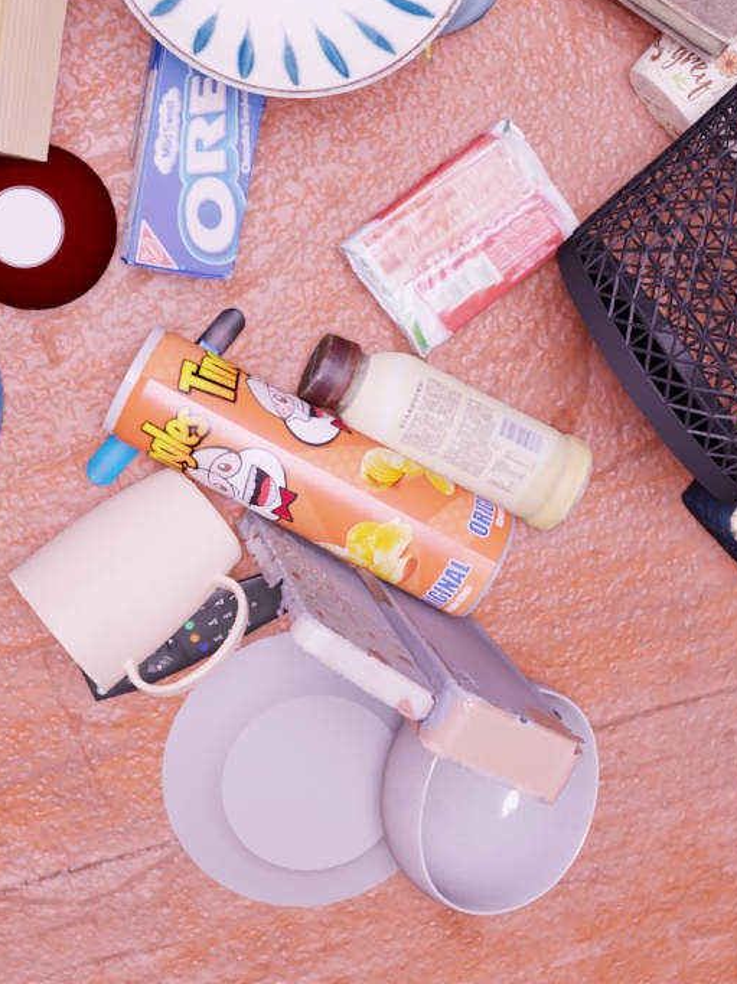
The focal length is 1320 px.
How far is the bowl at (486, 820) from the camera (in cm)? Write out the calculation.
Edge pixels: (537, 685), (537, 899)
Actual size across the view ~ 12.2 cm
Size in pixels = 899 - 685 = 214 px
Depth = focal length * actual size / size in pixels = 1320 * 12.2 / 214 = 75.3 cm
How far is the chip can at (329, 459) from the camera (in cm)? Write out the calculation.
Edge pixels: (123, 376), (496, 577)
Actual size across the view ~ 22.0 cm
Size in pixels = sqrt((496 - 123)**2 + (577 - 376)**2) = 424 px
Depth = focal length * actual size / size in pixels = 1320 * 22.0 / 424 = 68.5 cm
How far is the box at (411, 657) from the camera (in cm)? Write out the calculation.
Edge pixels: (241, 518), (569, 780)
Actual size across the view ~ 20.9 cm
Size in pixels = sqrt((569 - 241)**2 + (780 - 518)**2) = 420 px
Depth = focal length * actual size / size in pixels = 1320 * 20.9 / 420 = 65.7 cm
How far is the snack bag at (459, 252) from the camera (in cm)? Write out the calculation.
Edge pixels: (376, 301), (546, 171)
Actual size across the view ~ 11.5 cm
Size in pixels = sqrt((546 - 376)**2 + (301 - 171)**2) = 214 px
Depth = focal length * actual size / size in pixels = 1320 * 11.5 / 214 = 70.9 cm
